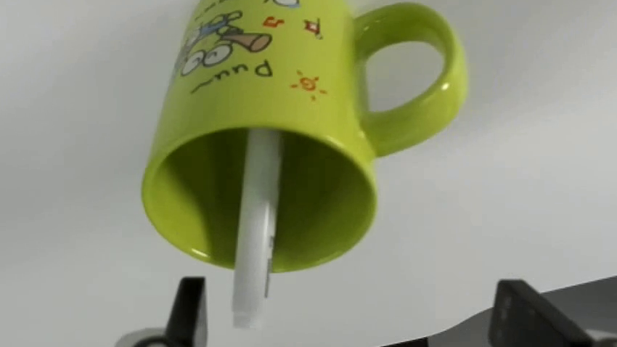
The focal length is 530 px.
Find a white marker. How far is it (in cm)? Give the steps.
Pixel: (257, 231)
Edges: (239, 227), (275, 230)
Size in pixels = √((275 - 239)² + (230 - 227)²) = 36 px
Actual size ≈ 1.4 cm
Depth = focal length · actual size / size in pixels = 530 · 1.4 / 36 = 20.6 cm
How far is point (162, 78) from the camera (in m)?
0.27
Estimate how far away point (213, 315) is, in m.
0.47
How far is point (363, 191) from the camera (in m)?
0.20
